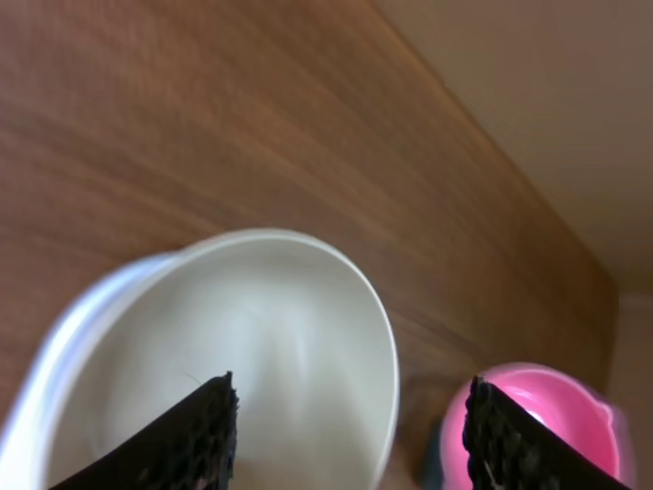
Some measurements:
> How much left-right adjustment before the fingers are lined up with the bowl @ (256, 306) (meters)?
left: 0.058
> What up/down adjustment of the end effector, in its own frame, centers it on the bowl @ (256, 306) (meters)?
down: 0.069
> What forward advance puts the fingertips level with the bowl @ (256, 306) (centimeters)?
14.0
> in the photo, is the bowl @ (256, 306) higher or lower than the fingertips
higher
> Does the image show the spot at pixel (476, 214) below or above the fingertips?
above
